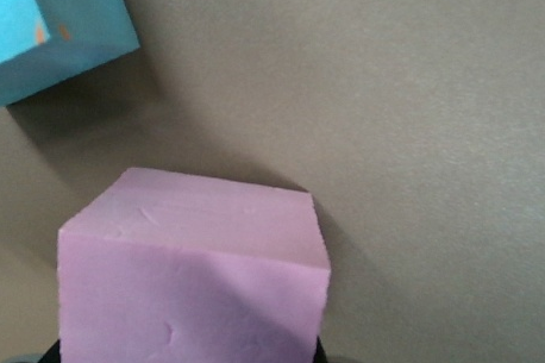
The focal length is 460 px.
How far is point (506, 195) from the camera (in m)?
0.149
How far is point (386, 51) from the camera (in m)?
0.144
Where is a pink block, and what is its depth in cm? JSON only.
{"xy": [195, 276], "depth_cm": 10.7}
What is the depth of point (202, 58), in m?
0.154
